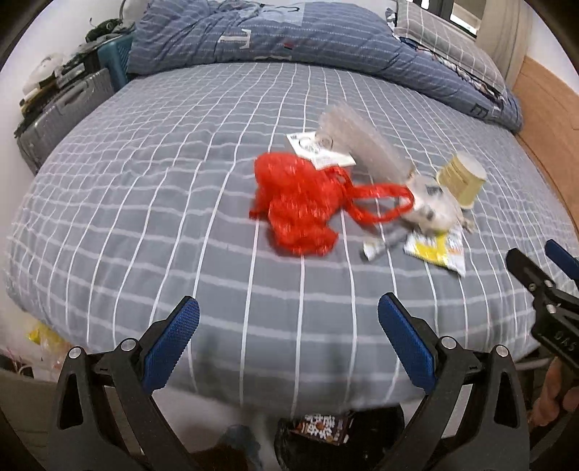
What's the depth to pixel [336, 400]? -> Estimated at 16.3 cm.
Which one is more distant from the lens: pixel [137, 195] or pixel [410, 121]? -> Pixel [410, 121], by depth.
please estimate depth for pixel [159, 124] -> Pixel [159, 124] sits about 35.7 cm away.
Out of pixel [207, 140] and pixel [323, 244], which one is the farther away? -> Probably pixel [207, 140].
